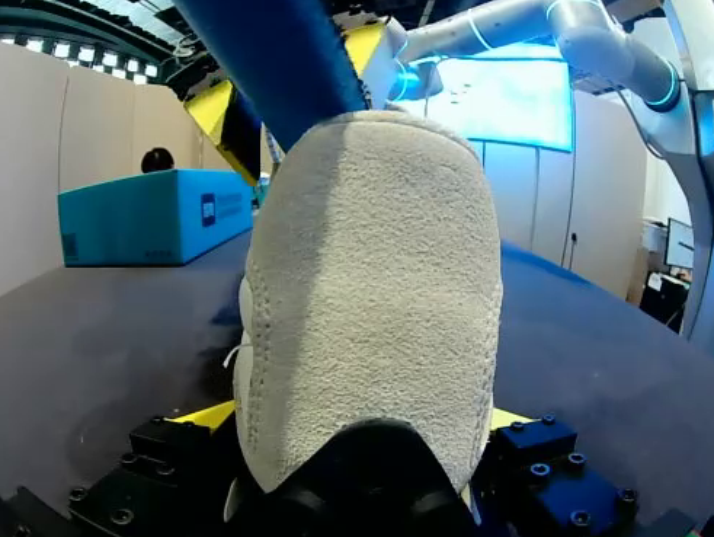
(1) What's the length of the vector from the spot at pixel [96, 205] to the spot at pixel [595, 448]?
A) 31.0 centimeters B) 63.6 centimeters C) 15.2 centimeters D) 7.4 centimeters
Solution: B
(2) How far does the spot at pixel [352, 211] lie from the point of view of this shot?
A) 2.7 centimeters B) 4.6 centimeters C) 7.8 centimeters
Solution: C
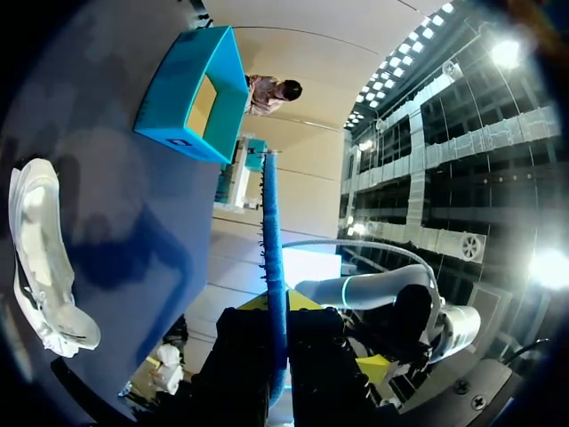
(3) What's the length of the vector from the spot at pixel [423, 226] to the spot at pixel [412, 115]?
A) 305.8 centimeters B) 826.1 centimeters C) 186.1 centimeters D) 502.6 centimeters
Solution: A
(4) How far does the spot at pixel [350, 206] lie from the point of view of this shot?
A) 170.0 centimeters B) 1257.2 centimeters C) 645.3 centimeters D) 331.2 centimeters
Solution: C
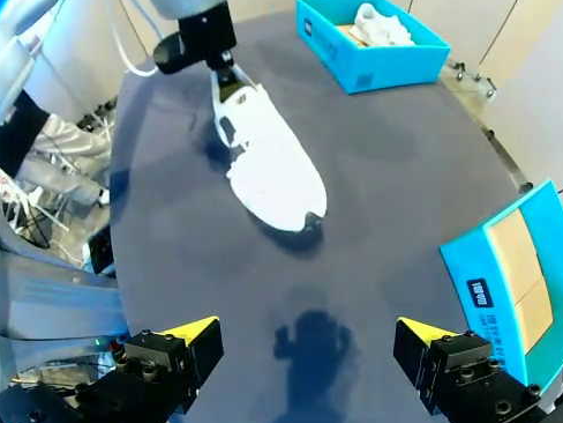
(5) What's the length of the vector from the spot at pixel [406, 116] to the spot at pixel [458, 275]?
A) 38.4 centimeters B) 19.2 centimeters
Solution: A
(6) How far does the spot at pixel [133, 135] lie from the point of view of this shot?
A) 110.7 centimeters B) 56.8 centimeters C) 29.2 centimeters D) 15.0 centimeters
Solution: B
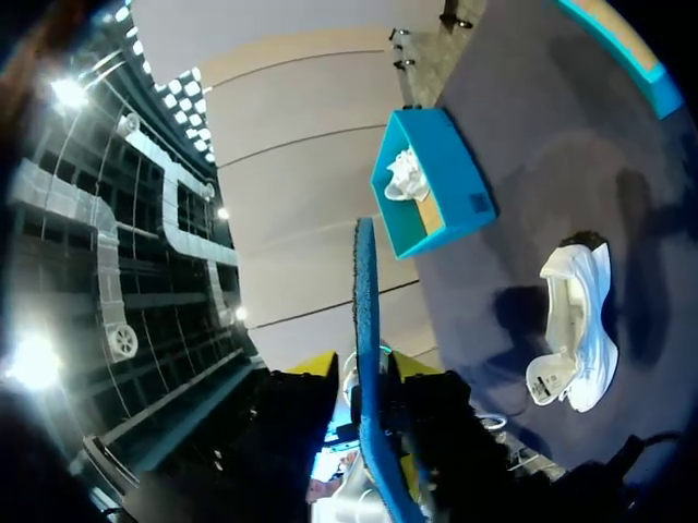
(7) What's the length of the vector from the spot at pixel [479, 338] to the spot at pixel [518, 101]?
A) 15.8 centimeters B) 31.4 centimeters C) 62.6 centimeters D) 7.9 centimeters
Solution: C
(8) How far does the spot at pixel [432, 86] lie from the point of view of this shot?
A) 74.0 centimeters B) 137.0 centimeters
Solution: B
